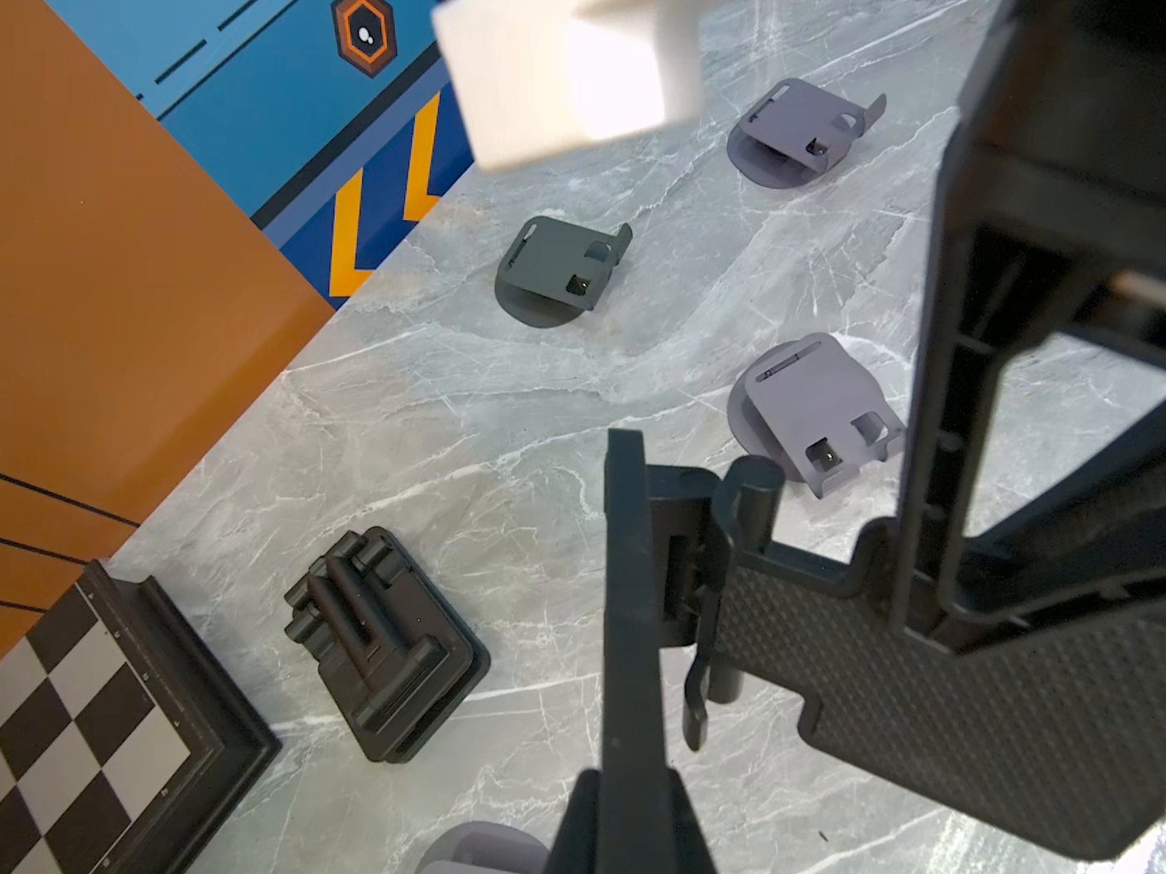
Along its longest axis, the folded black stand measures 11.2 cm.
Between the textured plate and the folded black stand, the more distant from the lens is the folded black stand.
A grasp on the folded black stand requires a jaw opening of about 7.2 cm.
